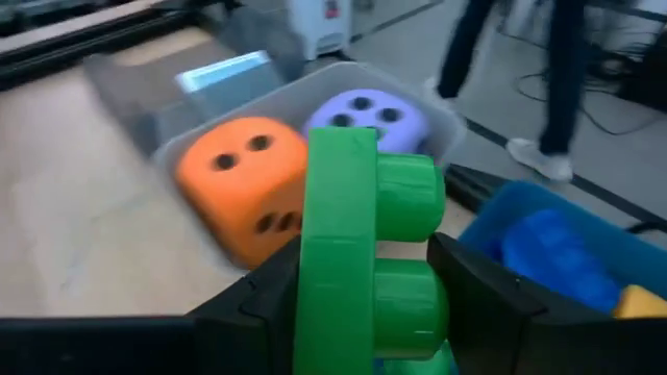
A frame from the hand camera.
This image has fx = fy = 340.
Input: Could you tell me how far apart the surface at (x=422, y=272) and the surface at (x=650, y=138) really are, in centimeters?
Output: About 207.8 centimeters.
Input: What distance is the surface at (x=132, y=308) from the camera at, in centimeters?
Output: 25.0 centimeters.
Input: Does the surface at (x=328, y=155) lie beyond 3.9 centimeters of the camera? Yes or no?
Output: Yes.
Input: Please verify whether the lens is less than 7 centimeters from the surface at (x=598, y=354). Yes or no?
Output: Yes.
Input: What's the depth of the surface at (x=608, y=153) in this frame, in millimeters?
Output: 1498 millimeters from the camera.
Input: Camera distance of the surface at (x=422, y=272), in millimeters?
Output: 90 millimeters from the camera.
